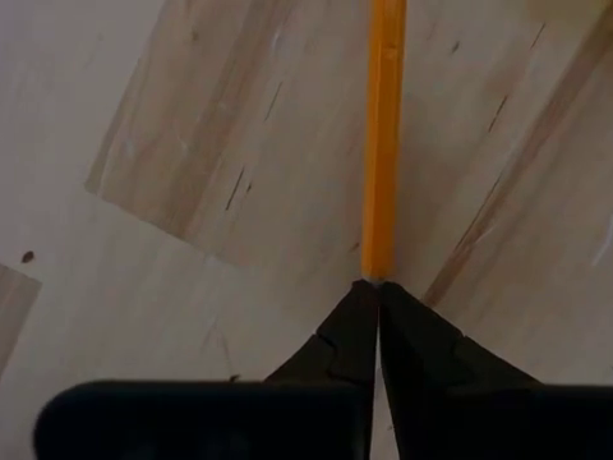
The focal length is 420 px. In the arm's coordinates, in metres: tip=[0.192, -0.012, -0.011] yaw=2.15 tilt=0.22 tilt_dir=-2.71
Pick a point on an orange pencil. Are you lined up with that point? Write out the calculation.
Orange pencil: pixel (382, 141)
Going straight down, the gripper lands at: (380, 303)
Offset right in the image ≈ 0.000 m
Offset up in the image ≈ 0.043 m
Image right, in the arm's axes = (cos(yaw), sin(yaw)) = (cos(2.15), sin(2.15)) = (-0.547, 0.837)
Image up, in the arm's axes = (-sin(yaw), cos(yaw)) = (-0.837, -0.547)
Move = offset right · image right + offset up · image up = 0.000 · (-0.547, 0.837) + 0.043 · (-0.837, -0.547) = (-0.036, -0.024) m
New position = tip + move = (0.192, -0.012) + (-0.036, -0.024) = (0.156, -0.036) m
Distance to move = √((-0.036)² + (-0.024)²) = 0.043 m
Lined up (within 0.02 m)? 0.043 ≥ 0.02, so no
